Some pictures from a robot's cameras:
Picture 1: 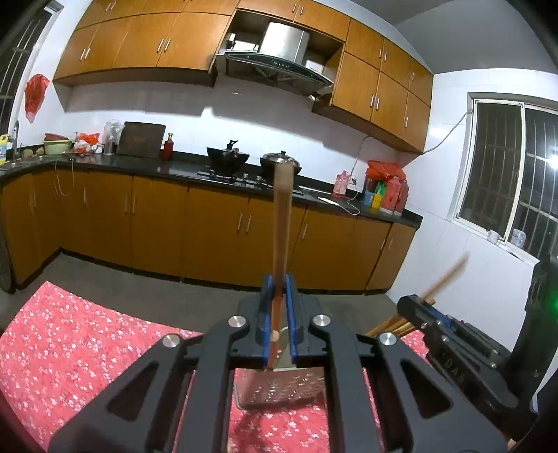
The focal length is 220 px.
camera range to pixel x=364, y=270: 1.7 m
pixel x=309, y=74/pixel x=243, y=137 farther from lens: pixel x=243, y=137
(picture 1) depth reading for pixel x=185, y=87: 1.4 m
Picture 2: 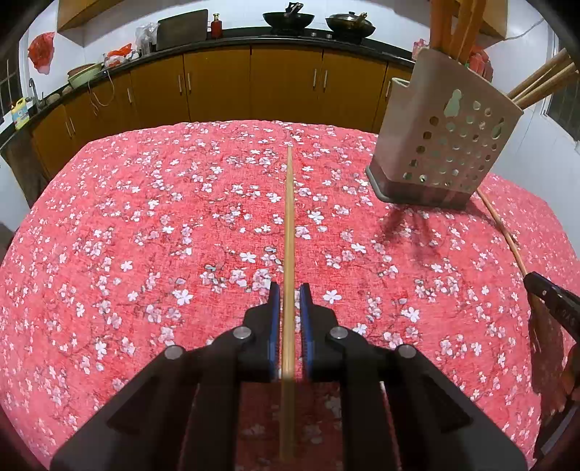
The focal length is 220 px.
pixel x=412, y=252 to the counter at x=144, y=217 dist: 0.2 m
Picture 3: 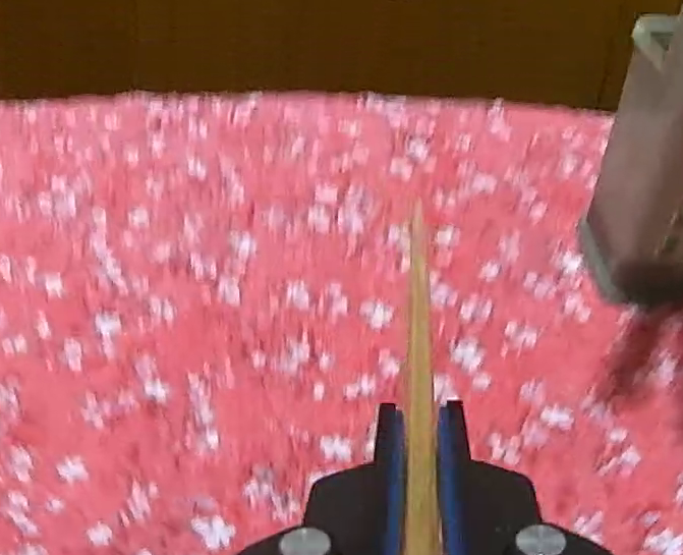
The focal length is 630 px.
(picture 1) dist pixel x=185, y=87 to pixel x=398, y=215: 2.2 m
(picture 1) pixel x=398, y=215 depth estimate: 1.8 m
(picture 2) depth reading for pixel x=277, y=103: 1.1 m
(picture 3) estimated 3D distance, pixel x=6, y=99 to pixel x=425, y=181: 1.5 m
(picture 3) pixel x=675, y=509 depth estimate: 0.2 m
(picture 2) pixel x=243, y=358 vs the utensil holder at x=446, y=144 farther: the utensil holder at x=446, y=144
